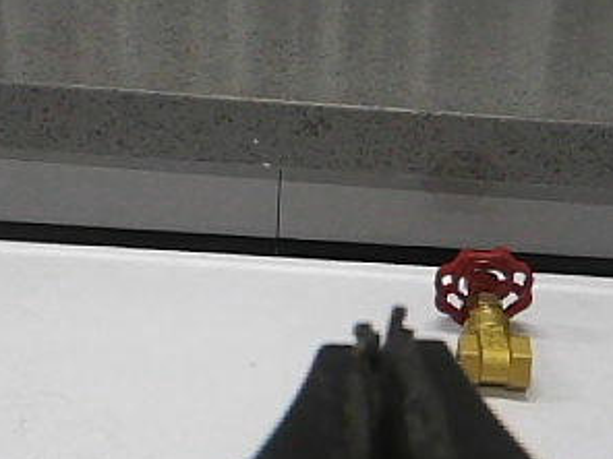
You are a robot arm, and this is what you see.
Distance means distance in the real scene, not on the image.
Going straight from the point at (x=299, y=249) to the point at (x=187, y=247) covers 6.7 centimeters.
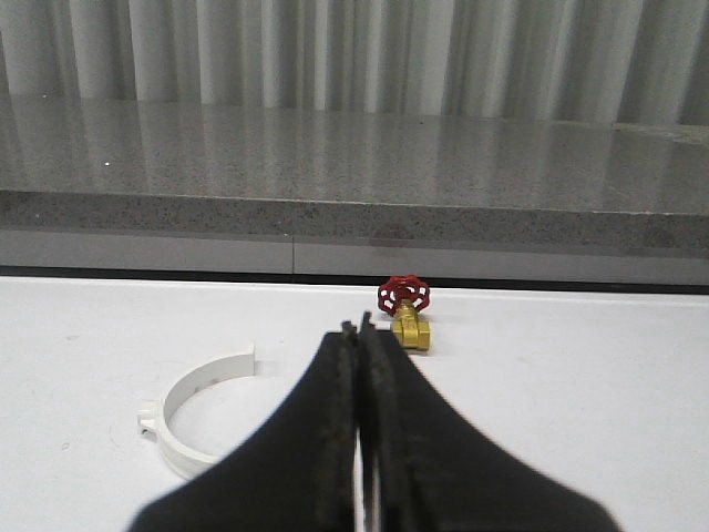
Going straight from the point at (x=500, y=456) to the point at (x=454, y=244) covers 52.4 centimeters.
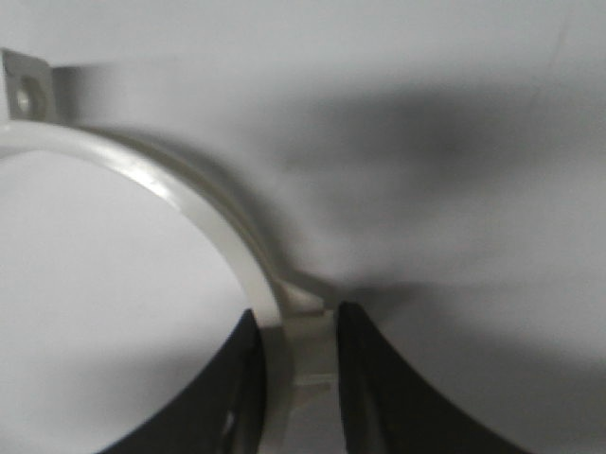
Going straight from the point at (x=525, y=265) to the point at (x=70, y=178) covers 12.4 centimeters.
